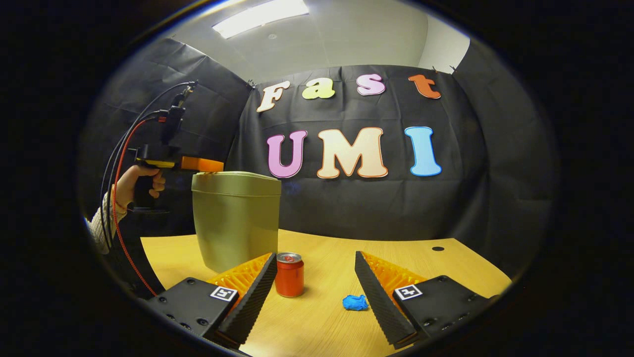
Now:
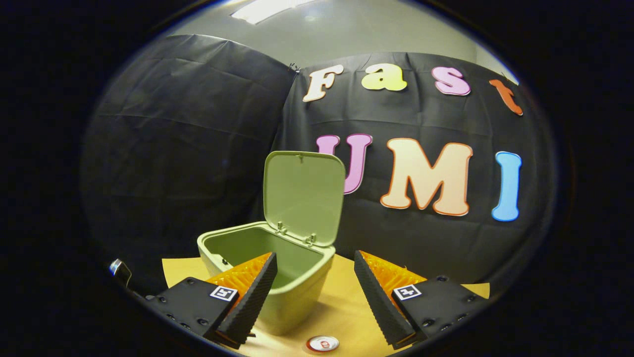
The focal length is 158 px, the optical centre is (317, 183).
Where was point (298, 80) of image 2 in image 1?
[253, 94]
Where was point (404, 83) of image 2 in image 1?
[333, 92]
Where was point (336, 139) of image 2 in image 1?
[281, 137]
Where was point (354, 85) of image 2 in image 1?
[296, 96]
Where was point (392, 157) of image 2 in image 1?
[322, 143]
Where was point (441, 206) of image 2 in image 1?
[363, 171]
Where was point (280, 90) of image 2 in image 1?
[238, 103]
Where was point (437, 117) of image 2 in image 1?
[355, 113]
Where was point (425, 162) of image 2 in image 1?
[346, 143]
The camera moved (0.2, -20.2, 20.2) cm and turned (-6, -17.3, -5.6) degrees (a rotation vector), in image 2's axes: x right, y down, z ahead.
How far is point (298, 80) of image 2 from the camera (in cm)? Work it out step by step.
Match in image 1: (253, 94)
Lens distortion: too large to triangulate
Depth by eye ≈ 100.3 cm
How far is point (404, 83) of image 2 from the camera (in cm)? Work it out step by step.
Match in image 1: (333, 92)
Lens distortion: too large to triangulate
Depth by eye ≈ 54.7 cm
